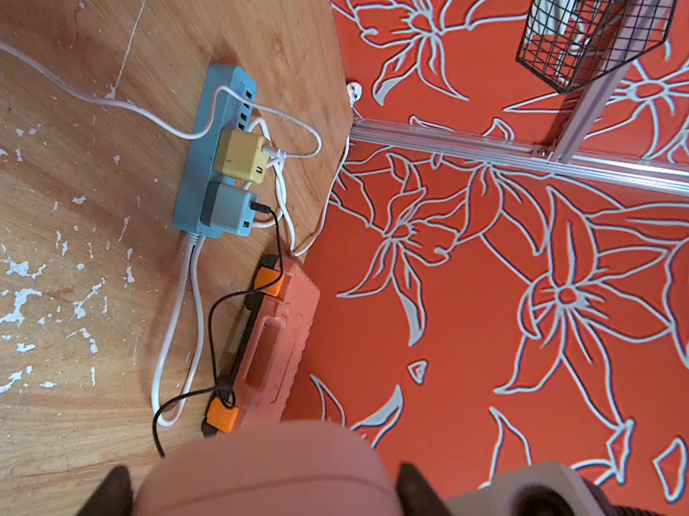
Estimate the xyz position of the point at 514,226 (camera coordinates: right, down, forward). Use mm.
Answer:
(310, -57, 853)

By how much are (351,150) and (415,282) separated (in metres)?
0.326

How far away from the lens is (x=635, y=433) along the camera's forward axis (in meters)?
0.727

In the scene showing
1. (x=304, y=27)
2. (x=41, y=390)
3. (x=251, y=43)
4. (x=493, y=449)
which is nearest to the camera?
(x=41, y=390)

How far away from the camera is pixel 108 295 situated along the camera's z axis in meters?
0.317

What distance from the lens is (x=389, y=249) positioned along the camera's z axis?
2.878 feet

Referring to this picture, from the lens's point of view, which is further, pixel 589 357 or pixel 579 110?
pixel 589 357

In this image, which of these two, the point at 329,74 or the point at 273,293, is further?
the point at 329,74

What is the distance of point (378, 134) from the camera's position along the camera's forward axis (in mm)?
946

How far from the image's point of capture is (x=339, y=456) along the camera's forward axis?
0.077 metres

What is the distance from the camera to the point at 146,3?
0.941 ft

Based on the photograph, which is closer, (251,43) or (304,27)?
(251,43)

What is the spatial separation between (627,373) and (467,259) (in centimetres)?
28.7

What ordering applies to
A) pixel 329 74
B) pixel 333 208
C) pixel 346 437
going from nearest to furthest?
pixel 346 437, pixel 329 74, pixel 333 208

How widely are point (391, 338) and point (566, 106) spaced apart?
1.556 ft

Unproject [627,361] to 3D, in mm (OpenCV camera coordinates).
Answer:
(441, 156, 758)

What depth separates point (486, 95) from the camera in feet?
2.585

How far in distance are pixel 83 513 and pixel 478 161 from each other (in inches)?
36.26

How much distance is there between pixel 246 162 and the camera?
1.185ft

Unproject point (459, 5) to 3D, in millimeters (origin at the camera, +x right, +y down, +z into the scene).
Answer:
(158, -342, 630)

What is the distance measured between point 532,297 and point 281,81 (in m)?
0.574

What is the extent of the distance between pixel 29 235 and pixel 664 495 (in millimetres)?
878

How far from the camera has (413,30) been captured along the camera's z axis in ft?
2.255
